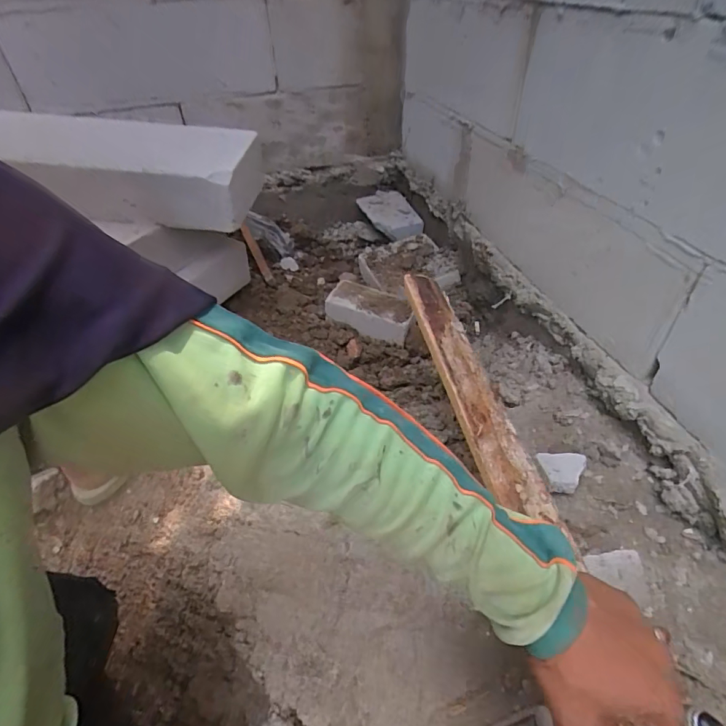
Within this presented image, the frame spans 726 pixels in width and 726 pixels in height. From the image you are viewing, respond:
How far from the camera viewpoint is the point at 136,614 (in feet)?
2.08

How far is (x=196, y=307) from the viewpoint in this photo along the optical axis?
0.25m

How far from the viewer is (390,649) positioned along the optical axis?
466 mm

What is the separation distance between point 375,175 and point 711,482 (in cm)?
114.8

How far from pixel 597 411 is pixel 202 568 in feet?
1.96

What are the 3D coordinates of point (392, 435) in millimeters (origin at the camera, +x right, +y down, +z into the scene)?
(20, 50, 306)

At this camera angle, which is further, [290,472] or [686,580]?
[686,580]

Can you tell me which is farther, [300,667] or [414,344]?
[414,344]

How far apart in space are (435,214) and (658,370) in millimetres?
677

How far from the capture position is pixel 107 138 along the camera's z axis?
3.516 ft

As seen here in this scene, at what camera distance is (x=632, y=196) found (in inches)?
22.48

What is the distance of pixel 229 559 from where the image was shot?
56.3cm

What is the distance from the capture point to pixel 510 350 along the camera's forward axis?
84.4 cm

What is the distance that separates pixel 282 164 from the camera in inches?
49.75

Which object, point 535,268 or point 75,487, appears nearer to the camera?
point 75,487

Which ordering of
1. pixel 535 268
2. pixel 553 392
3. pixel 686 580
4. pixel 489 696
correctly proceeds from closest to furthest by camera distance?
pixel 489 696 < pixel 686 580 < pixel 553 392 < pixel 535 268

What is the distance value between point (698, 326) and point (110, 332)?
60.4 centimetres

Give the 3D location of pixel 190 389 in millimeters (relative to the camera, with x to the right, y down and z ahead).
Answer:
(-92, 14, 237)

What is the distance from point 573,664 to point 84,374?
0.36 metres

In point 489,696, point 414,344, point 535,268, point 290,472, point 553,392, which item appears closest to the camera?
point 290,472

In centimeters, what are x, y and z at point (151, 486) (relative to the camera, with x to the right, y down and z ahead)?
(-32.0, 18.6, 67.2)

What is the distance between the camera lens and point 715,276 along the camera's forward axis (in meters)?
0.49

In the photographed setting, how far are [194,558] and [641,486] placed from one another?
59.4 cm
